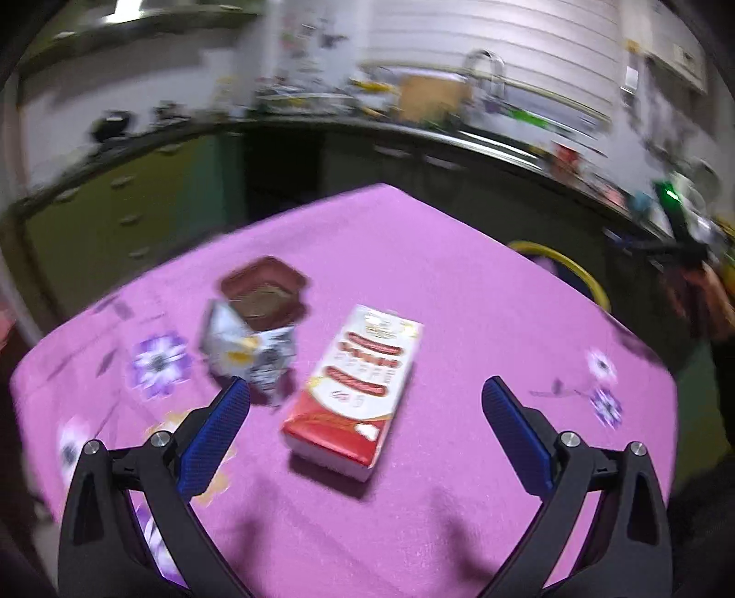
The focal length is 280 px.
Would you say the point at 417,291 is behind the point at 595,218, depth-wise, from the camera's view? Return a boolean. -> False
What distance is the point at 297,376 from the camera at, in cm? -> 19.7 cm.
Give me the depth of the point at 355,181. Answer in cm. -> 101.2 cm.
